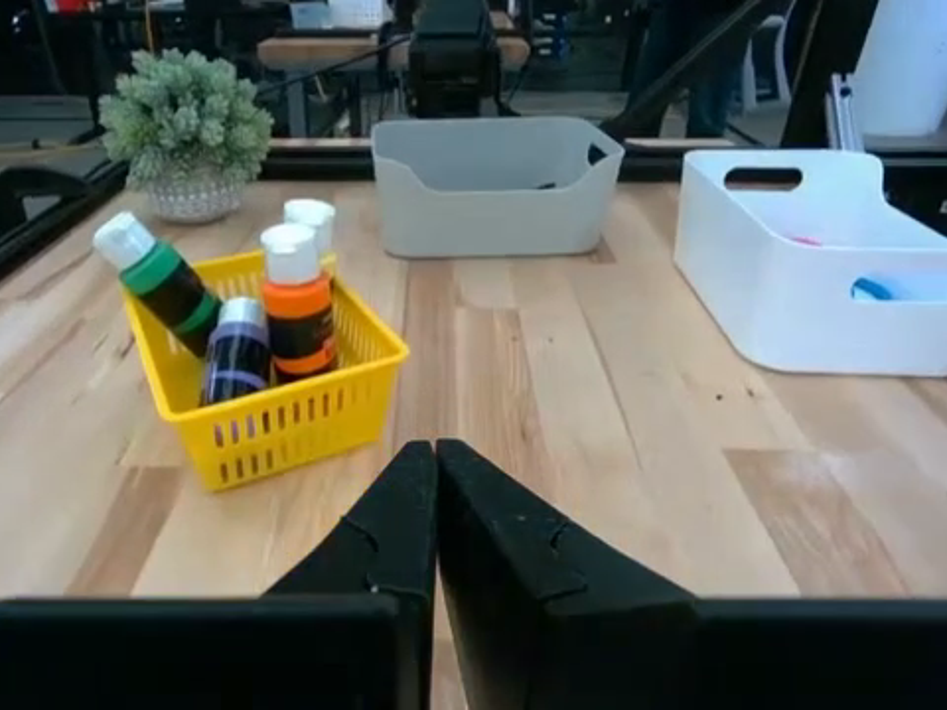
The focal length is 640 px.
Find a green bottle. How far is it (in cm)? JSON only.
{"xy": [156, 273], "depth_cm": 34.2}
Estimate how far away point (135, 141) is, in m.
0.54
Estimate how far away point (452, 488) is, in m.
0.09
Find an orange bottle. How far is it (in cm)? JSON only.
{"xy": [296, 310], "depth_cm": 30.6}
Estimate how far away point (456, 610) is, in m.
0.09
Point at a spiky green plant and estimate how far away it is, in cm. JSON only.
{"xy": [186, 119], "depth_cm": 51.7}
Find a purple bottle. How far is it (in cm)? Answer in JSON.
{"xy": [235, 352], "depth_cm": 31.9}
